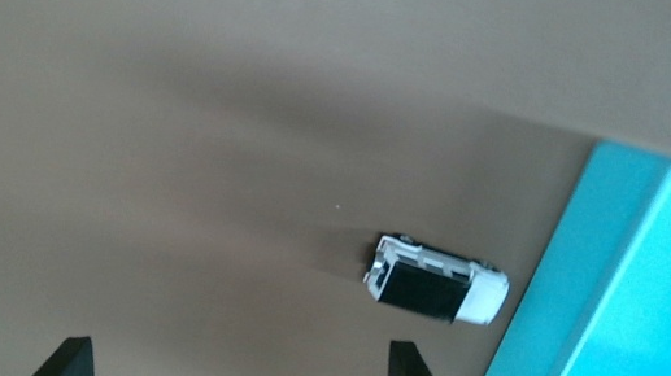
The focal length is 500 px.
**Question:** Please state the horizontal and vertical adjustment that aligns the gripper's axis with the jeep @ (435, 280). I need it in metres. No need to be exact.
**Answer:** right by 0.14 m, then down by 0.06 m

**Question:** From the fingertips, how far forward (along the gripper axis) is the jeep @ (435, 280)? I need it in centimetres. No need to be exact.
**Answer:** 25 cm

